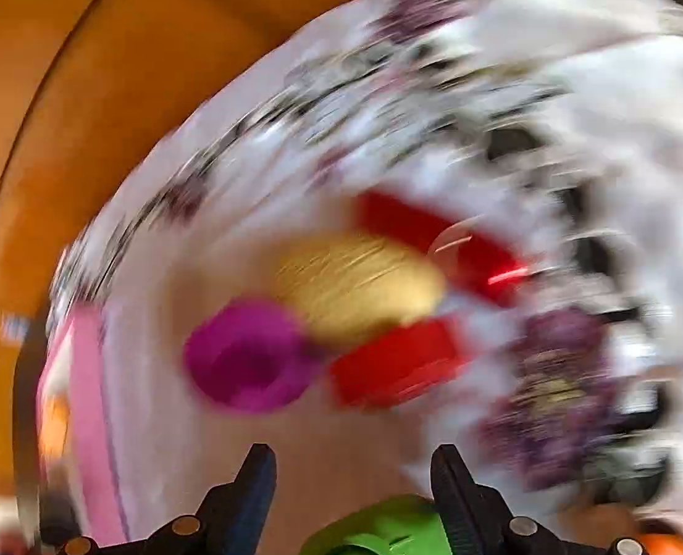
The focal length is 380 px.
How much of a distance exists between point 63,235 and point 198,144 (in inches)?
15.60

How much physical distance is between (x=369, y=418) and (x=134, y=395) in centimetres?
19.2

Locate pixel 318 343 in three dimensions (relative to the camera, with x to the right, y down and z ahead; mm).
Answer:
(-9, 25, 143)

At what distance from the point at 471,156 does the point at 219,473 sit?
193 mm

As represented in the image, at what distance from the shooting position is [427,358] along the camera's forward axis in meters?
0.104

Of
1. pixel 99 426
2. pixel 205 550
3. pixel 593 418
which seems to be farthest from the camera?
pixel 99 426

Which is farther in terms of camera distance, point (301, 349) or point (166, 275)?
point (166, 275)

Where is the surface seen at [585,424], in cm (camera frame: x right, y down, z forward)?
(7.6, 4.2, 9.4)

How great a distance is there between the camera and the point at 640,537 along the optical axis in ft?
0.223

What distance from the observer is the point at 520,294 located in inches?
4.75

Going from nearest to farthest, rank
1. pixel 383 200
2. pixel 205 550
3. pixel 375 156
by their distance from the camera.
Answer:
1. pixel 205 550
2. pixel 383 200
3. pixel 375 156

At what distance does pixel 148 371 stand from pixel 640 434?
0.272 meters

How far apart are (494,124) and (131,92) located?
373mm

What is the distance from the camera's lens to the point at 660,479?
0.236 ft

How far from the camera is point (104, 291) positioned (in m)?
0.323

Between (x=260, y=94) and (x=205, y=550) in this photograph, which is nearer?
(x=205, y=550)

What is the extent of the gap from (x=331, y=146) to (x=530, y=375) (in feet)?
0.488

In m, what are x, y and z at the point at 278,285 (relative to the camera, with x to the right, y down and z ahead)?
(-0.026, 0.003, 0.158)

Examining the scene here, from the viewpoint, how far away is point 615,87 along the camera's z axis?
118 mm

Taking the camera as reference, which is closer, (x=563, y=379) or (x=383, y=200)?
(x=563, y=379)

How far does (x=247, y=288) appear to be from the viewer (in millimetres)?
198

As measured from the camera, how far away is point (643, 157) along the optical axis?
4.18 inches

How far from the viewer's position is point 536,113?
5.39 inches
